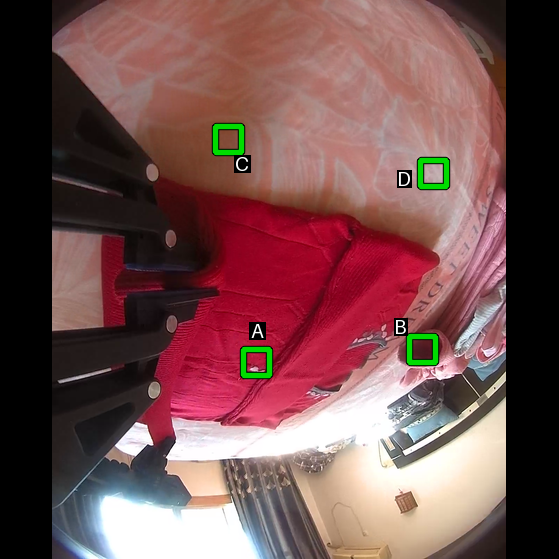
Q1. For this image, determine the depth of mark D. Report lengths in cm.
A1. 15.8

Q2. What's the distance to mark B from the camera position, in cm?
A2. 35.1

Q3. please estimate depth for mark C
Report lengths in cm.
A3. 11.3

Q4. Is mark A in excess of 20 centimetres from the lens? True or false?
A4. True.

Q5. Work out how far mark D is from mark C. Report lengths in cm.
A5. 20.9

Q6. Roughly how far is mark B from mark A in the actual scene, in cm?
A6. 35.6

